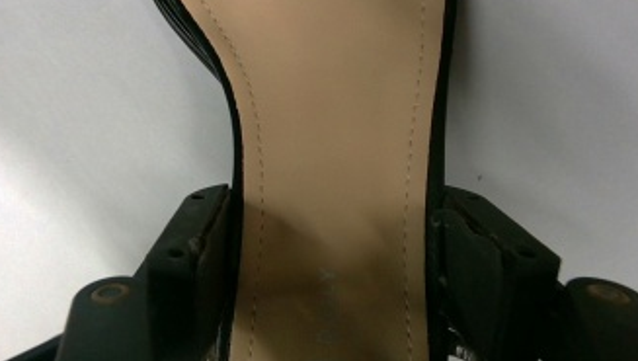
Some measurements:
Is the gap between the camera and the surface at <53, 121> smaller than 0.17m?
Yes

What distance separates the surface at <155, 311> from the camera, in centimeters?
Depth: 6.7cm.

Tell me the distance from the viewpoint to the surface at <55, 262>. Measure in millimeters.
Depth: 135mm.

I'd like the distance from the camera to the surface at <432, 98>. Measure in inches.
Around 3.6in.

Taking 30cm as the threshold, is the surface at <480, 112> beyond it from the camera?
No

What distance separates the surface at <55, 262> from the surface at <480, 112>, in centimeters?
Around 14.4cm.

